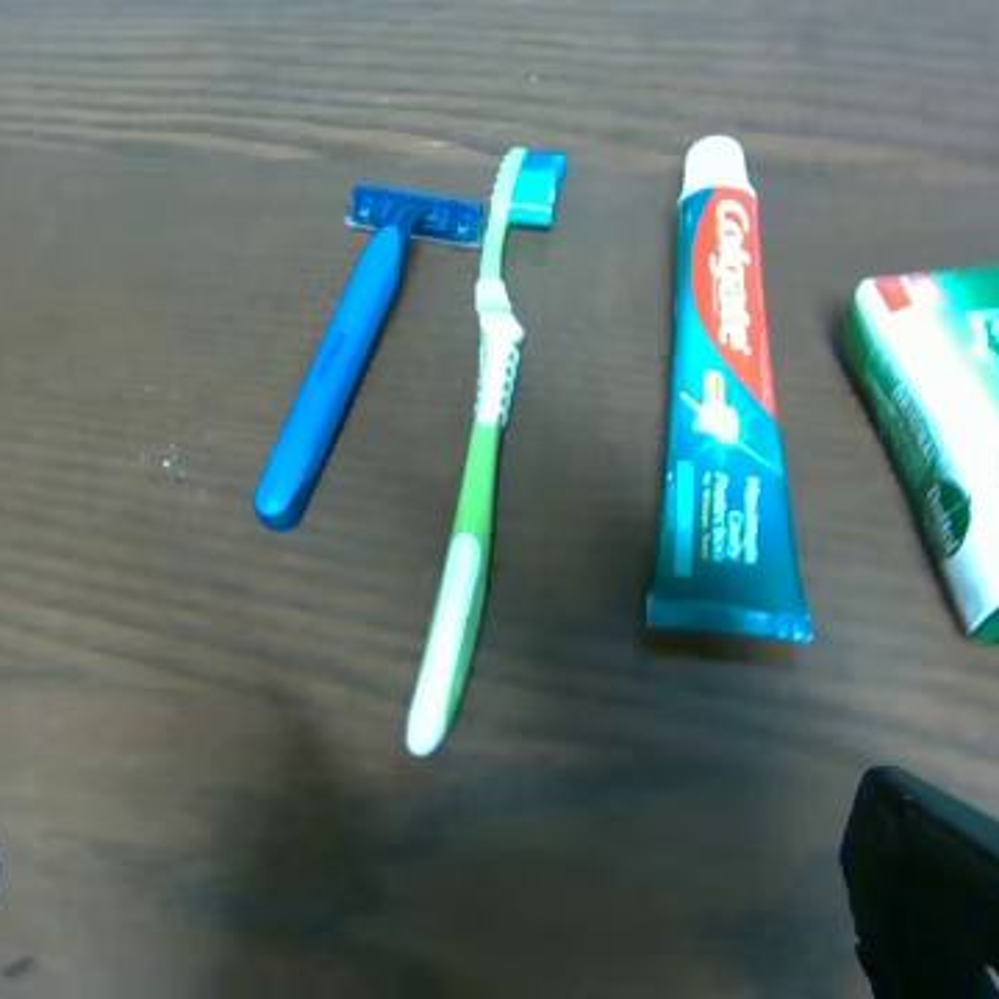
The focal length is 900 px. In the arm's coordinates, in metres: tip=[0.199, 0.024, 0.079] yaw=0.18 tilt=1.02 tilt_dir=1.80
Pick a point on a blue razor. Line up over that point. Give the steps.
Blue razor: at (409, 217)
Where the gripper would land: (425, 932)
Gap right in the picture ≈ -0.002 m
Gap up in the picture ≈ 0.189 m
Picture right, in the arm's axes = (cos(yaw), sin(yaw)) = (cos(0.18), sin(0.18)) = (0.984, 0.179)
Picture up, in the arm's axes = (-sin(yaw), cos(yaw)) = (-0.179, 0.984)
Move = gap right × picture right + gap up × picture up = -0.002 × (0.984, 0.179) + 0.189 × (-0.179, 0.984) = (-0.036, 0.186) m
Goal = tip + move = (0.199, 0.024) + (-0.036, 0.186) = (0.163, 0.210) m
Length of the move = √((-0.036)² + 0.186²) = 0.189 m
Lined up before the move (within 0.02 m)? 0.189 ≥ 0.02, so no
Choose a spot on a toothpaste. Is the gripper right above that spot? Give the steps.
Toothpaste: at (725, 592)
Where the gripper would land: (425, 932)
Gap right in the picture ≈ 0.066 m
Gap up in the picture ≈ 0.065 m
Picture right, in the arm's axes = (cos(yaw), sin(yaw)) = (cos(0.18), sin(0.18)) = (0.984, 0.179)
Picture up, in the arm's axes = (-sin(yaw), cos(yaw)) = (-0.179, 0.984)
Move = gap right × picture right + gap up × picture up = 0.066 × (0.984, 0.179) + 0.065 × (-0.179, 0.984) = (0.053, 0.076) m
Goal = tip + move = (0.199, 0.024) + (0.053, 0.076) = (0.252, 0.100) m
Length of the move = √(0.053² + 0.076²) = 0.093 m
Lined up (within 0.02 m)? 0.093 ≥ 0.02, so no
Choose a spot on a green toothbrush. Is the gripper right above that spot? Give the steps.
Green toothbrush: at (534, 170)
Where the gripper would land: (425, 932)
Gap right in the picture ≈ 0.035 m
Gap up in the picture ≈ 0.204 m
Picture right, in the arm's axes = (cos(yaw), sin(yaw)) = (cos(0.18), sin(0.18)) = (0.984, 0.179)
Picture up, in the arm's axes = (-sin(yaw), cos(yaw)) = (-0.179, 0.984)
Move = gap right × picture right + gap up × picture up = 0.035 × (0.984, 0.179) + 0.204 × (-0.179, 0.984) = (-0.002, 0.207) m
Goal = tip + move = (0.199, 0.024) + (-0.002, 0.207) = (0.197, 0.231) m
Length of the move = √((-0.002)² + 0.207²) = 0.207 m
Lined up (within 0.02 m)? 0.207 ≥ 0.02, so no
